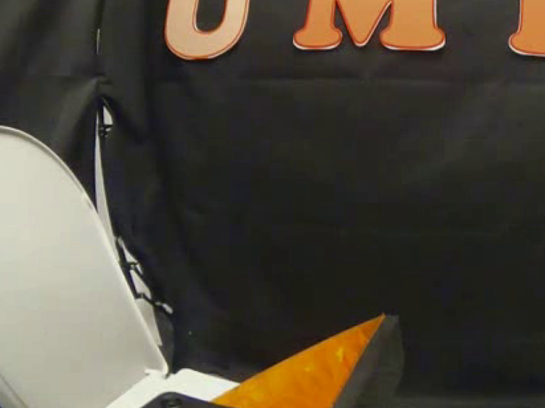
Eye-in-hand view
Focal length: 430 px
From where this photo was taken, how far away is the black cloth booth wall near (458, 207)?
About 106.4 centimeters
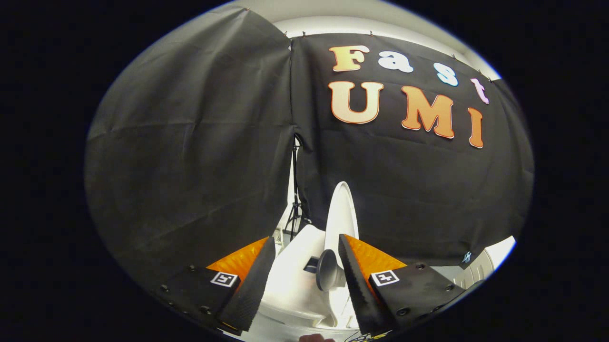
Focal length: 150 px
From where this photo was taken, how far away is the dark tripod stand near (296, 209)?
About 144.8 centimeters
